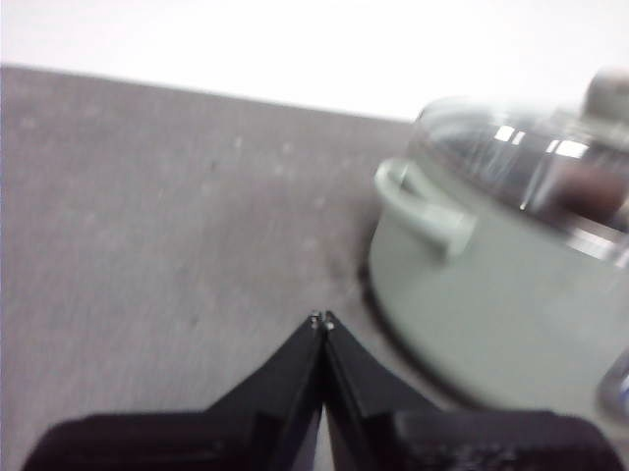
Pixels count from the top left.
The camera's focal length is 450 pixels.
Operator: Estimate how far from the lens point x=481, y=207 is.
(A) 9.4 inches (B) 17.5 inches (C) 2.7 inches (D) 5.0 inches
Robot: A
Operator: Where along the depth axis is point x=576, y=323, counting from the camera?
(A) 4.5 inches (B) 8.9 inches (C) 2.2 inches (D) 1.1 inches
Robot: B
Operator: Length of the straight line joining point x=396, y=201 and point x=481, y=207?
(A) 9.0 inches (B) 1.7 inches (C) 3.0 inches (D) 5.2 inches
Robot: B
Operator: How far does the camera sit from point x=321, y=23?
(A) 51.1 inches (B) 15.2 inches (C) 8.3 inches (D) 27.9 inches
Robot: D
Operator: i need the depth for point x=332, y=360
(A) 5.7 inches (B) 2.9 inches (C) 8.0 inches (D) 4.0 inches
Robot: D
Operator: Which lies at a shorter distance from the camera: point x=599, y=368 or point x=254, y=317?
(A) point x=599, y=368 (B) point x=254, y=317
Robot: A
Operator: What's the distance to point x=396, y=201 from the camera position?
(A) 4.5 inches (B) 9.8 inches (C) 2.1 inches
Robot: B
